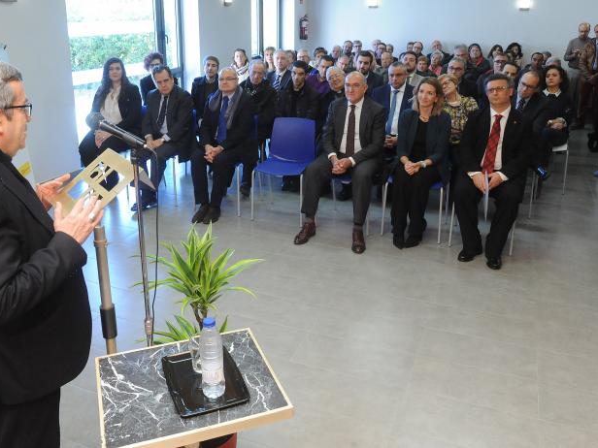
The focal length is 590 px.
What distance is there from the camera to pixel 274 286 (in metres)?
4.02

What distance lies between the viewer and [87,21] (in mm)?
6845

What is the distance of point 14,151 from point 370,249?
341 cm

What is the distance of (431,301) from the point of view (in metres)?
3.84

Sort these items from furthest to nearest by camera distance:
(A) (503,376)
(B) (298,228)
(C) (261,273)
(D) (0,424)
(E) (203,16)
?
1. (E) (203,16)
2. (B) (298,228)
3. (C) (261,273)
4. (A) (503,376)
5. (D) (0,424)

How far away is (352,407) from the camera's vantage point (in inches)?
109

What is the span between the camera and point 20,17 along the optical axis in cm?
554

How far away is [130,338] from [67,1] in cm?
463

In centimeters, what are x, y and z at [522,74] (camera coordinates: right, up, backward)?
(213, 143, -564)

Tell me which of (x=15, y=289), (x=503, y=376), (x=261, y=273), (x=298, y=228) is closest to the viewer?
(x=15, y=289)

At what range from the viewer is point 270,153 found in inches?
218

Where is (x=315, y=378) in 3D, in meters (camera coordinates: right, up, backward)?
(0.08, -0.78, -2.99)

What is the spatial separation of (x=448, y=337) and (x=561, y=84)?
12.3 ft

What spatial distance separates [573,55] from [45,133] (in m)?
9.15

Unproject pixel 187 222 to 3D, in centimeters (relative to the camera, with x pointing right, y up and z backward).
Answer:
(-98, 1, -525)

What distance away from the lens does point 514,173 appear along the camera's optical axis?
4515 millimetres

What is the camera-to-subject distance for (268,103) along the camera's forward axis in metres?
6.35

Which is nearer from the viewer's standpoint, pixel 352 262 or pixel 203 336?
pixel 203 336

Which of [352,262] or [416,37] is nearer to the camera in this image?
[352,262]

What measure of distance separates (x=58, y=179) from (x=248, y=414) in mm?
974

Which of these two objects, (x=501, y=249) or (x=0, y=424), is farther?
(x=501, y=249)

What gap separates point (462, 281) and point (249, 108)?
105 inches

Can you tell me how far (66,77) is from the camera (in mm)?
6133
